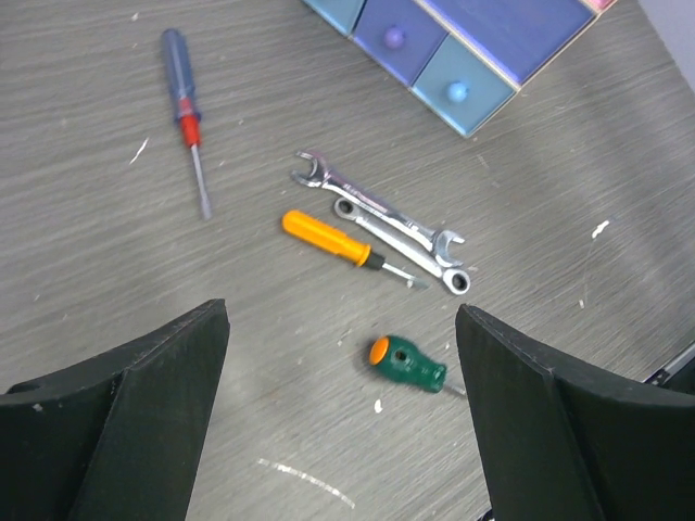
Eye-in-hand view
Input: For the surface at [451, 64] and the surface at [287, 345], whose distance to the camera is larger?
Output: the surface at [451, 64]
Input: For the surface at [494, 262] and the surface at [420, 482], whose distance to the camera is larger?
Output: the surface at [494, 262]
Input: For the surface at [526, 236] and the surface at [102, 113], whose distance to the camera is larger?
Output: the surface at [526, 236]
Input: What's the camera's distance to the surface at [15, 156] in millimetres?
Output: 299 mm
Input: How far does the surface at [102, 113] sit from the surface at [526, 236] in millimetres?
Output: 387 mm
Input: Distance of the surface at [287, 345] relative to the surface at [451, 64] in millimetres?
Output: 279 mm
Input: Measure the surface at [15, 156] to the surface at [494, 262], straight line. (Unit: millimetres)
Output: 394 mm
